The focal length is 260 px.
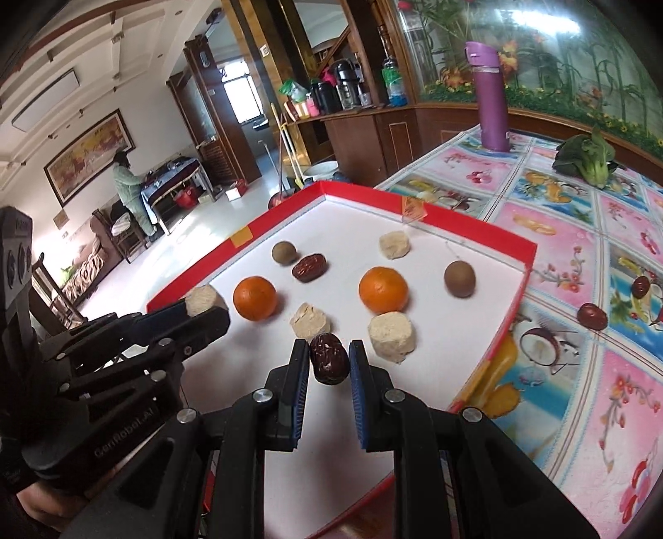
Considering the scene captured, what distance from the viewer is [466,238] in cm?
19.7

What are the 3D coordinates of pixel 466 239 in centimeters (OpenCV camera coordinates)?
(12.1, -3.6, 19.8)

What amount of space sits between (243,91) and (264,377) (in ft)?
17.846

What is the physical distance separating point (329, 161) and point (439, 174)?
1.695m

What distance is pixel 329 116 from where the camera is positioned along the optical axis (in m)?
1.374

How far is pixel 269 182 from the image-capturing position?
309.8cm

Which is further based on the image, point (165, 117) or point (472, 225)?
point (165, 117)

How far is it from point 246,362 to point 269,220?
17.7 cm

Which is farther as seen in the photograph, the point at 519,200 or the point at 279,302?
the point at 519,200

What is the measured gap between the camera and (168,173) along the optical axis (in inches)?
112.63

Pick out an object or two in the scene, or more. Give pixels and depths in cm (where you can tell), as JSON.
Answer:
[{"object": "red-rimmed white tray", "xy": [468, 216]}, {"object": "flowered tablecloth", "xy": [580, 232]}, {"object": "dark red date", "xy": [330, 359], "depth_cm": 11.3}]

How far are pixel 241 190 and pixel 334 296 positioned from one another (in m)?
3.308

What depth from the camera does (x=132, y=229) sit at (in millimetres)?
2797

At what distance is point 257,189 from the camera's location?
2.997 meters

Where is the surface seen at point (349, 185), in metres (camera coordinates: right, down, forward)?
(0.024, -0.111, 0.283)

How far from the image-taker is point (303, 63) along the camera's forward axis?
151.5 centimetres

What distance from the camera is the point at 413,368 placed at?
13.8 cm

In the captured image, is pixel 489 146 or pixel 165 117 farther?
pixel 165 117
